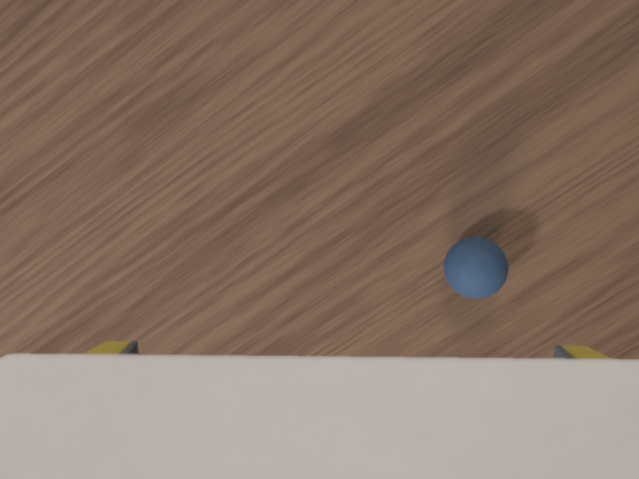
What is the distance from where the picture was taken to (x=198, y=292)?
0.332 meters

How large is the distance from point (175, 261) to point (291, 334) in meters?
0.095

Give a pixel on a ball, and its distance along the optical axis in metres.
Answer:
(475, 267), 0.292 metres

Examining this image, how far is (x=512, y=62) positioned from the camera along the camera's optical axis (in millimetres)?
298

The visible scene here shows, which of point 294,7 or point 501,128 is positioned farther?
point 501,128

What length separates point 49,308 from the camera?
13.11 inches

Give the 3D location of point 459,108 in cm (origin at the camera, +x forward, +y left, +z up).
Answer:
(30.4, -8.9, 8.3)

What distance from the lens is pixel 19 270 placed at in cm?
32.6

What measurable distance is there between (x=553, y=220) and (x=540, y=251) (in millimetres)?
23

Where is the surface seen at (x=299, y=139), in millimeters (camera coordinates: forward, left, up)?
(307, 13, 64)

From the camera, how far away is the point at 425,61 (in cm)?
29.7

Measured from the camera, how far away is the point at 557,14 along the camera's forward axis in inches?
11.46

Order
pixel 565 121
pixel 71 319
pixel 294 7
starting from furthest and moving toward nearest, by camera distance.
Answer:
1. pixel 71 319
2. pixel 565 121
3. pixel 294 7

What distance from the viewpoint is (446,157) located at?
1.023 feet

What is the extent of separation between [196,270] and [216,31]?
153 mm

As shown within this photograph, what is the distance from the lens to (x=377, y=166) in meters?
0.312

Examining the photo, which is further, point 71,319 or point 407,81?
point 71,319

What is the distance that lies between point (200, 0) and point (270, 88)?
0.210ft
